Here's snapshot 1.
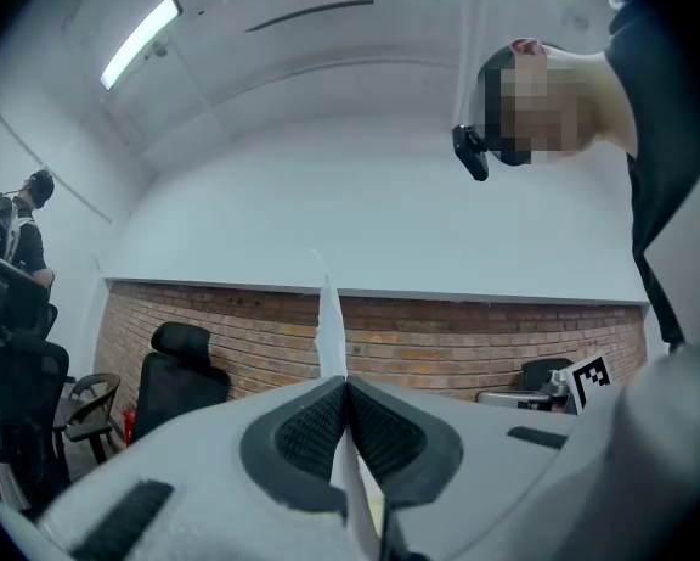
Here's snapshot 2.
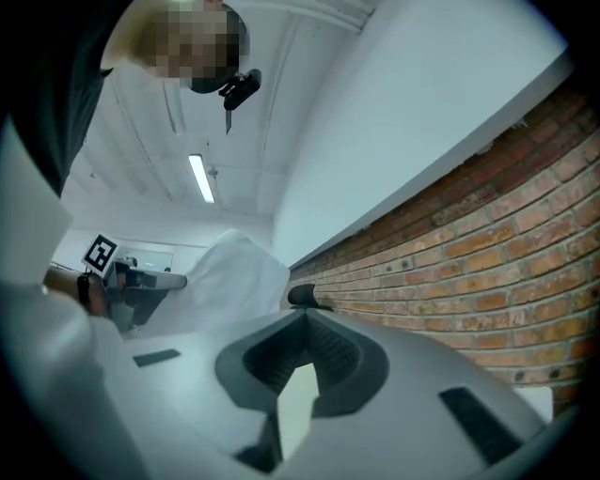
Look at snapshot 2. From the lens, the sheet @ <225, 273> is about 28 cm away.
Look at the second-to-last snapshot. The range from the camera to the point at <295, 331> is 82 cm.
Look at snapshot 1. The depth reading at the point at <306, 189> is 101 cm.
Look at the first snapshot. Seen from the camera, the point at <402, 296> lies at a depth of 74 cm.
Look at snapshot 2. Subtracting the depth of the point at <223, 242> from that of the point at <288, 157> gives 191 cm.
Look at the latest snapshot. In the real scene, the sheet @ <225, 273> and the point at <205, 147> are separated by 277 cm, point to point.
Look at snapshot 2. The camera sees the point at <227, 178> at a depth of 265 cm.
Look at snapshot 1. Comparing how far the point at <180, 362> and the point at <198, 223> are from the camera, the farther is the point at <198, 223>.
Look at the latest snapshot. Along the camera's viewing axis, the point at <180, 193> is 305 cm out.
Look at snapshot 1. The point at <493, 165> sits 96 cm from the camera.
